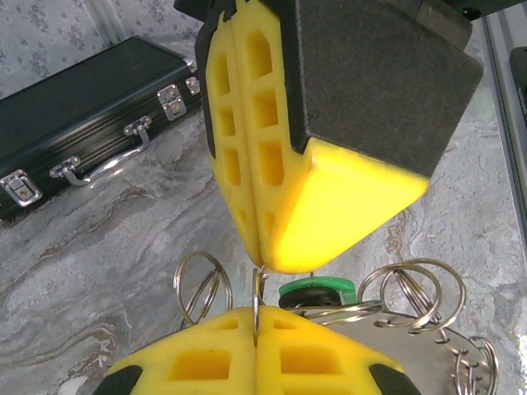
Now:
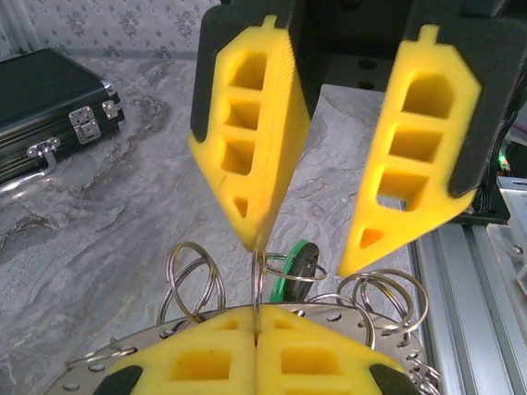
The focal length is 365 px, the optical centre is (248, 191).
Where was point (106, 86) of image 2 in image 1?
[188, 63]
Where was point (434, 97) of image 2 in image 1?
moved
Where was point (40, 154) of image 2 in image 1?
[135, 132]
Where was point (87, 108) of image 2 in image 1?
[173, 85]
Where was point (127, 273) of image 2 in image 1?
[218, 236]
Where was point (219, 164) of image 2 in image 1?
moved
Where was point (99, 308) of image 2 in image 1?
[195, 266]
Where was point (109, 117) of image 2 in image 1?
[193, 93]
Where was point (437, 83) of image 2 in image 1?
moved
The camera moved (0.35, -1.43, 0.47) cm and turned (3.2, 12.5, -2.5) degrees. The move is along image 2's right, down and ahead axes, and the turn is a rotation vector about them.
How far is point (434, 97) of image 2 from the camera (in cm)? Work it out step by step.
Match in image 1: it moved, so can't triangulate
Estimated depth ≈ 8.9 cm
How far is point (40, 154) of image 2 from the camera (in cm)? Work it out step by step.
Match in image 1: (135, 132)
Lens distortion: small
With the camera's turn undone = (135, 132) rotated by (-3.2, -12.5, 2.5) degrees = (44, 141)
Parallax in y = 141 - 154 = -13 px
Pixels from centre = 141 - 191 = -50 px
Depth = (focal length · move down - pixels from centre · move ahead) / parallax = (365 · (-1.43) - (-50) · 0.47) / (-13) = (-521.95 - (-23.5)) / (-13) = -498.45 / (-13) = 38.3 cm
